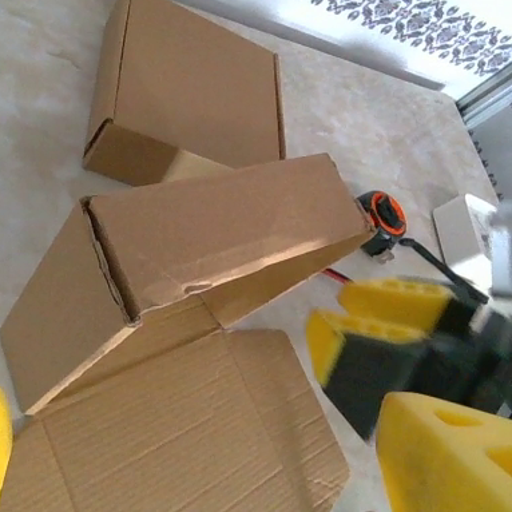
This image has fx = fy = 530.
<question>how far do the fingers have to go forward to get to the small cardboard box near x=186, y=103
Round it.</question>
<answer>0.33m or so.</answer>
